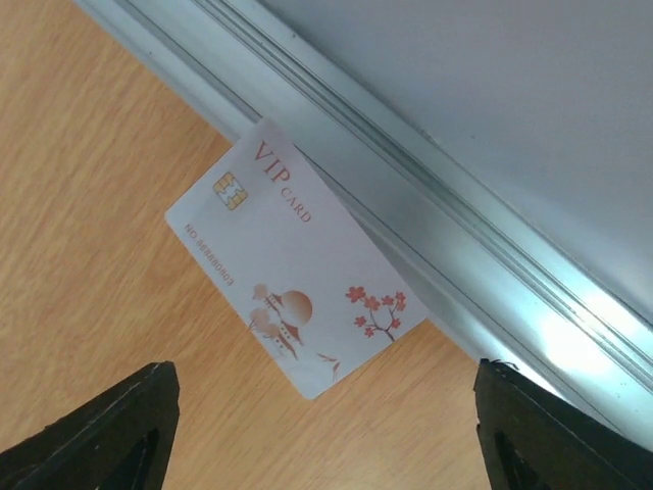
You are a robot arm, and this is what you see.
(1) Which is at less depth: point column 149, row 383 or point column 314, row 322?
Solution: I'd say point column 149, row 383.
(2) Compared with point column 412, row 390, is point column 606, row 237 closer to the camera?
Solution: no
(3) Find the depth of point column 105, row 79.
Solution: 148 mm from the camera.
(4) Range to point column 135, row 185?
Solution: About 149 mm from the camera.
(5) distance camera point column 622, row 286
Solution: Point column 622, row 286 sits about 159 mm away.
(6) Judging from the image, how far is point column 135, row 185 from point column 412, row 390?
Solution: Best guess: 123 mm.
